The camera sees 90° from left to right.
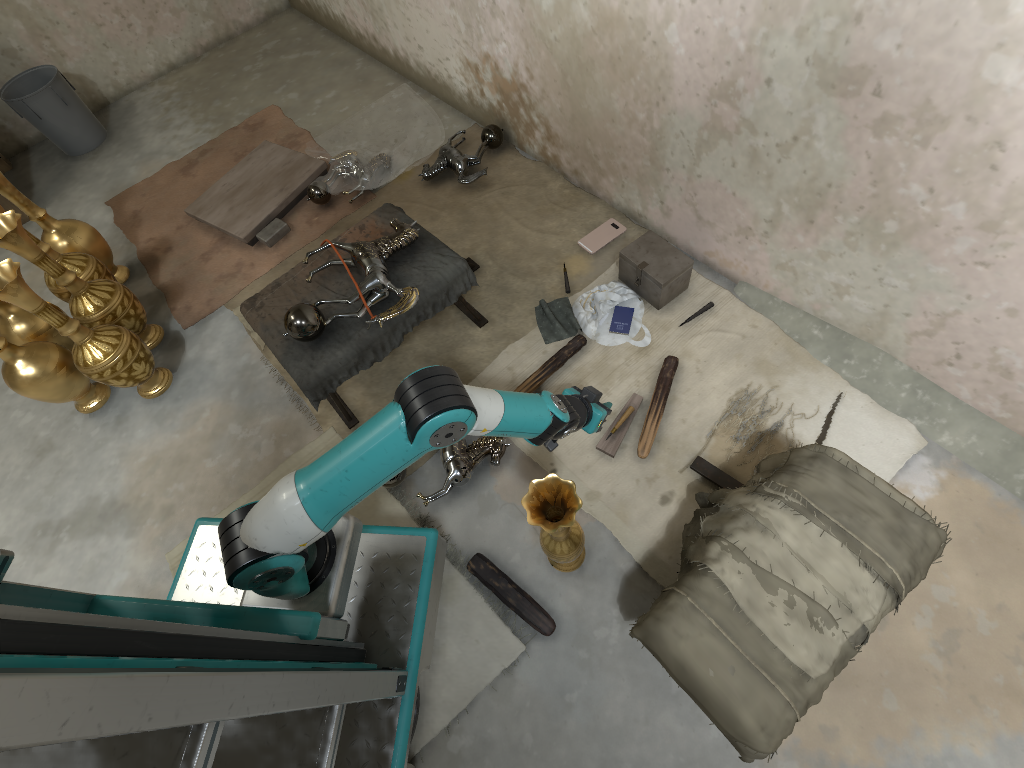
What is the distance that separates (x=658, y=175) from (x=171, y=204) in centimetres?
179.8

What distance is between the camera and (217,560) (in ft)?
3.49

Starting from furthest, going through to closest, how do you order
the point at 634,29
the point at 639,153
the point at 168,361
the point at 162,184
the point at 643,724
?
1. the point at 162,184
2. the point at 168,361
3. the point at 639,153
4. the point at 634,29
5. the point at 643,724

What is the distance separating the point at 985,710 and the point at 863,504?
462 mm

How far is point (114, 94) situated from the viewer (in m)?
2.41

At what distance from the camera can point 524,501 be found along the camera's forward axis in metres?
0.79

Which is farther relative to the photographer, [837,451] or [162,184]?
[162,184]

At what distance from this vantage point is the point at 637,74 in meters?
1.19

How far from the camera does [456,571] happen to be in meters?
1.12

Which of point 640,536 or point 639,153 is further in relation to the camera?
point 639,153

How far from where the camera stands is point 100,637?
17.05 inches

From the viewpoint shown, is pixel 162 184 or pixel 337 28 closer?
pixel 162 184

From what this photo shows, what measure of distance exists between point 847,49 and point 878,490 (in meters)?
0.71

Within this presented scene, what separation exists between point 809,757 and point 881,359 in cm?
81.9

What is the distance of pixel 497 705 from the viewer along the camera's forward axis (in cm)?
98.5

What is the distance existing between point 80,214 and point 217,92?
814 millimetres

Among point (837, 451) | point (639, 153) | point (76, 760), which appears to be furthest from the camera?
point (639, 153)

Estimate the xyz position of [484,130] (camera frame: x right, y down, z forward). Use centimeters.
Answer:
(-9.5, -87.5, 175.6)

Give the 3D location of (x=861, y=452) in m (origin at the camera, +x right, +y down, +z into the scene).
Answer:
(0.763, 0.150, 1.112)

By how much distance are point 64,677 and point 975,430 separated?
4.799 feet

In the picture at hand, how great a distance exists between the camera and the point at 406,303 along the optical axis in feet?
3.65

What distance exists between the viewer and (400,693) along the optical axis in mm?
872

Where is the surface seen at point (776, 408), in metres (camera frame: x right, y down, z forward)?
(0.618, 0.057, 1.189)
